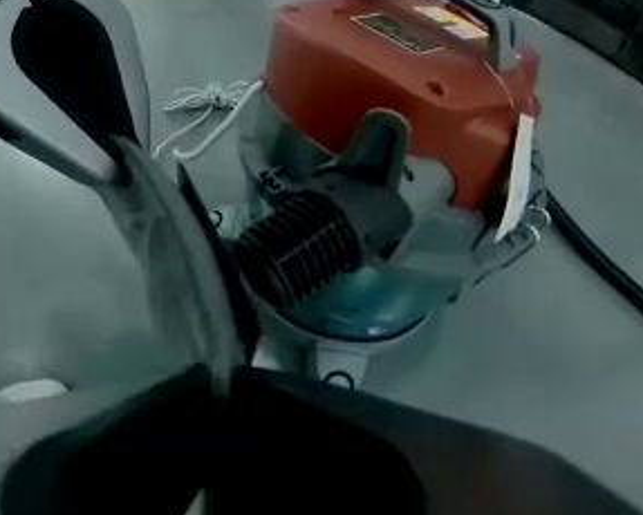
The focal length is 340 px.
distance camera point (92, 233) 546 millimetres.
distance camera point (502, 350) 597 millimetres.
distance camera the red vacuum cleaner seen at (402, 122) 153 millimetres.
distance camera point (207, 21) 1039 millimetres.
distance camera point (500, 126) 198 millimetres.
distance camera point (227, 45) 952 millimetres.
